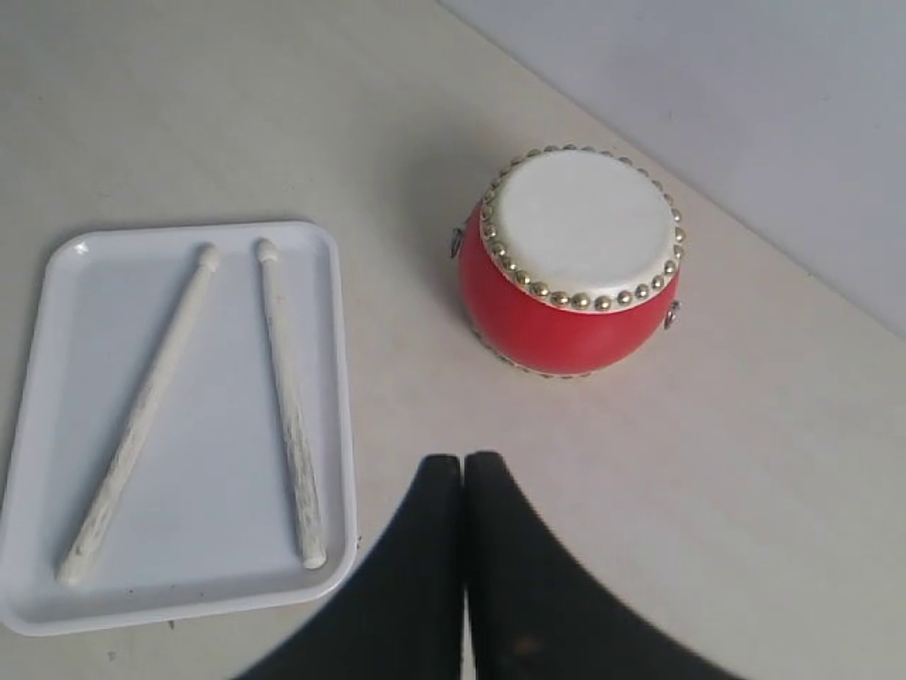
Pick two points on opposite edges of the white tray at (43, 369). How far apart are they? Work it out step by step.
True span ≈ 26.3 cm
Opposite edges: (156, 228), (182, 620)
Span in the image = sqrt((182 - 156)^2 + (620 - 228)^2) = 393 px
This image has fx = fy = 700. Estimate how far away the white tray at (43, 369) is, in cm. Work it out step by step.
Depth = focal length * true span / span in the image = 700 * 26.3 / 393 = 46.8 cm
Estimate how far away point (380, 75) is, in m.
0.615
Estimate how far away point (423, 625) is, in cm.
7.0
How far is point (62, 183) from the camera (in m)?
0.523
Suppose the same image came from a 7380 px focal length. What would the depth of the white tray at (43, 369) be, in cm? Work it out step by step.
Depth = focal length * true span / span in the image = 7380 * 26.3 / 393 = 493.9 cm
